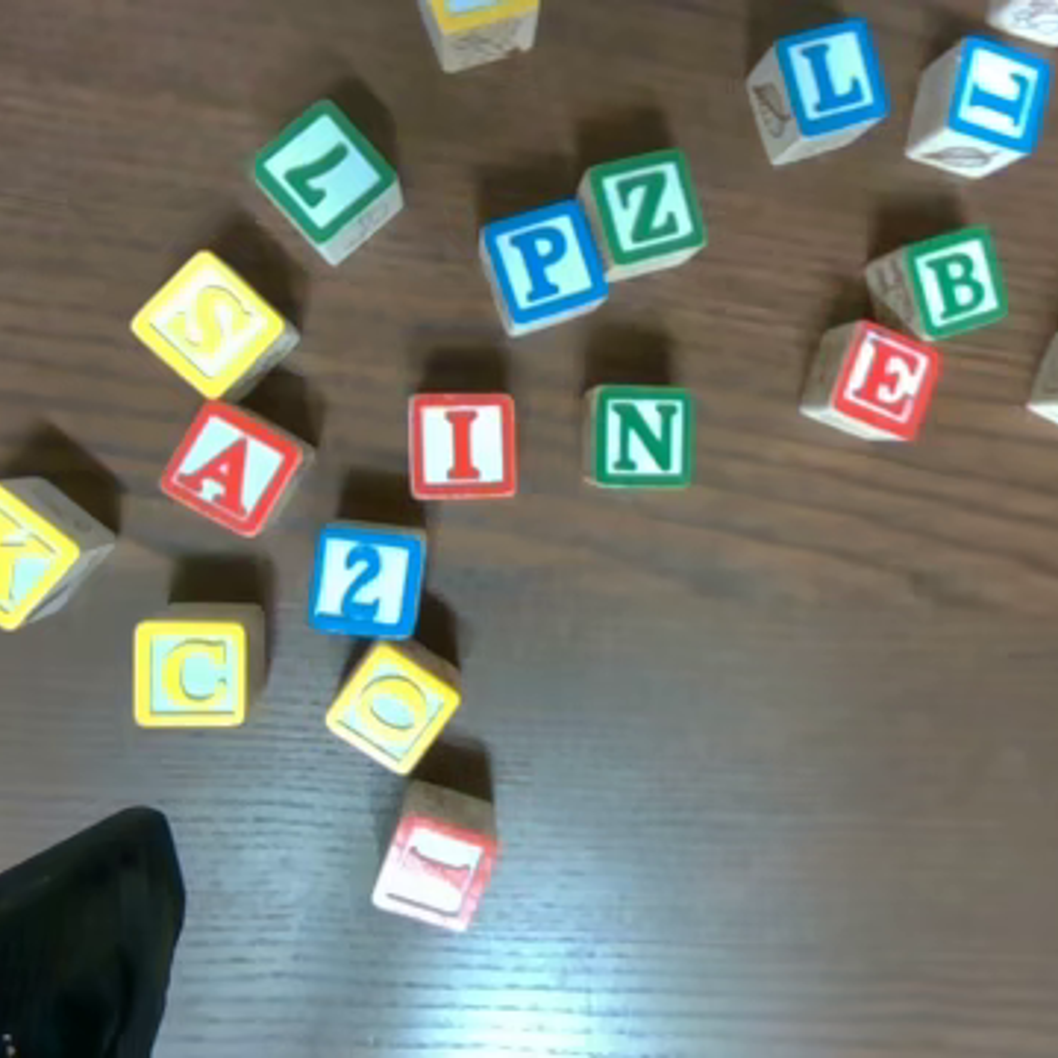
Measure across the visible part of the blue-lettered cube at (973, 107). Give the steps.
Real span ≈ 4.0 cm
Edges: (918, 93), (1040, 124)
Span in pixels = √((1040 - 918)² + (124 - 93)²) = 126 px
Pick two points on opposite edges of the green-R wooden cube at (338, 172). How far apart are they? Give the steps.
Real span ≈ 2.9 cm
Edges: (289, 217), (368, 147)
Span in pixels = √((368 - 289)² + (217 - 147)²) = 106 px
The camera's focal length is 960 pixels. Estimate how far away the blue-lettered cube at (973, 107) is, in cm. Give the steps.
Depth = focal length × real span / span in pixels = 960 × 4.0 / 126 = 30.5 cm
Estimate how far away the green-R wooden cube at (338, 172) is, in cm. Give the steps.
Depth = focal length × real span / span in pixels = 960 × 2.9 / 106 = 26.3 cm
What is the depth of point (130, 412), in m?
0.29
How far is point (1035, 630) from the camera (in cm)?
34.9
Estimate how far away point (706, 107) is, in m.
0.31
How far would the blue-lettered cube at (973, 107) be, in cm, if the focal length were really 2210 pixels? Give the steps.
Depth = focal length × real span / span in pixels = 2210 × 4.0 / 126 = 70.2 cm
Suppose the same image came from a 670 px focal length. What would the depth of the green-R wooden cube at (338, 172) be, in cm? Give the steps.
Depth = focal length × real span / span in pixels = 670 × 2.9 / 106 = 18.3 cm
